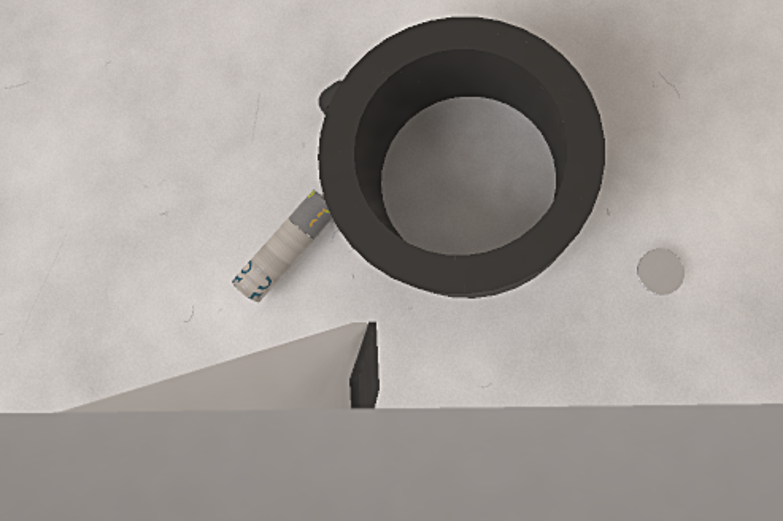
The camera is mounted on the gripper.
L/R offset from the jaws to the battery (cm; use signs: + is right) = -10
sideways offset of the roll of tape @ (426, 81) from fingertips (cm; positive means right) = -4
Image up/down needed from the gripper's centerline for the roll of tape = up
jaw alignment to pixel (775, 88) (cm; positive means right and down) = [11, -4]
sideways offset of the coin from fingertips (cm; positive means right) = 6
the coin forward offset from fingertips along the approach axis (cm) = 13
forward reach from the fingertips to the battery (cm) = 13
TCP to the roll of tape along tool axis (cm) = 15
